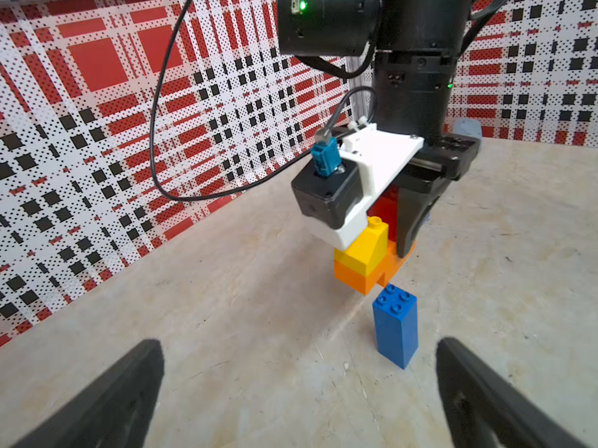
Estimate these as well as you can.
Relative to where the hand is now, is the blue brick left or right? -> right
So how far away from us is the blue brick in this picture? No need to be exact. Don't use digits. -> twenty-seven centimetres
